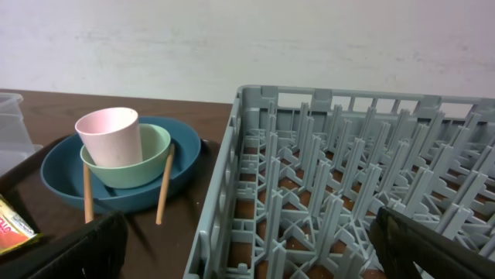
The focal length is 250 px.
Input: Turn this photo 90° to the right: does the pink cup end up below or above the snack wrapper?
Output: Below
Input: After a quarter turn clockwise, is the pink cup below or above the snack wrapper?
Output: Below
